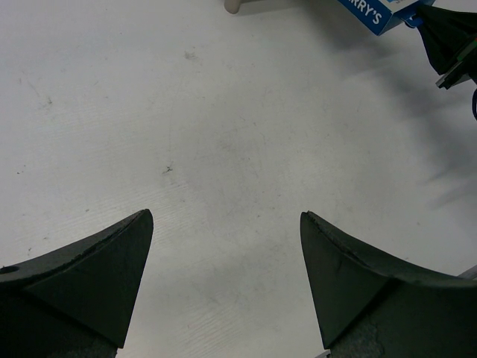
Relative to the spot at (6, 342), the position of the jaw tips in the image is higher.
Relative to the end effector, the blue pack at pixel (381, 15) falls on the right.
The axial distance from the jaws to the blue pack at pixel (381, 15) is 0.31 meters.
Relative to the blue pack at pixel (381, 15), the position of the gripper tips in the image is lower.
